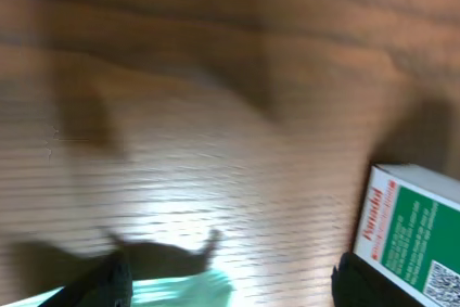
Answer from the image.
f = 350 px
Under 110mm from my fingertips to the box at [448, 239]? Yes or no?
Yes
